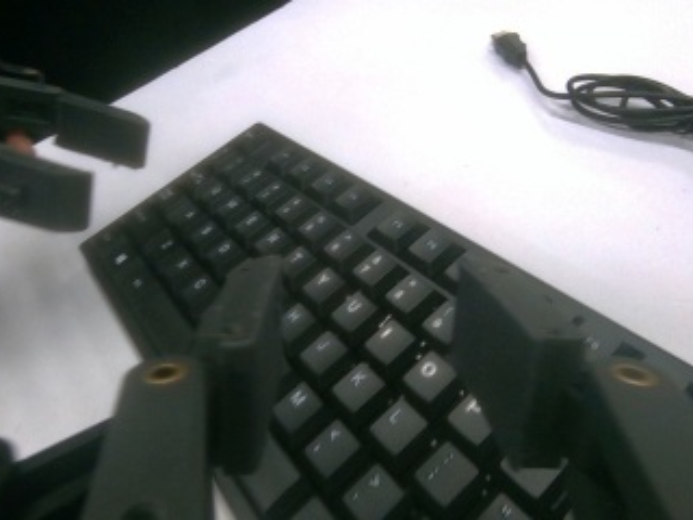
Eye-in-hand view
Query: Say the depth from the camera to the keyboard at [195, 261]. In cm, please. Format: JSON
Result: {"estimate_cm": 22}
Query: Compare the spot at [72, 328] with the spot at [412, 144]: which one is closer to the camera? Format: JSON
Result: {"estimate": "spot at [72, 328]"}
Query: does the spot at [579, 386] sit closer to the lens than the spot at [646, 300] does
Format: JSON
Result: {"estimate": true}
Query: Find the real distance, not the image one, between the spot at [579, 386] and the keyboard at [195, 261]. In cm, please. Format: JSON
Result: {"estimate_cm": 19}
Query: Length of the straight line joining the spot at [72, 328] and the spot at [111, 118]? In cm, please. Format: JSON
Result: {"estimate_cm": 11}
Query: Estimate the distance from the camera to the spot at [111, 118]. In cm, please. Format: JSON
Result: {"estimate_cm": 21}
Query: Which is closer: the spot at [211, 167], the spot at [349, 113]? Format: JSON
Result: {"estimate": "spot at [211, 167]"}
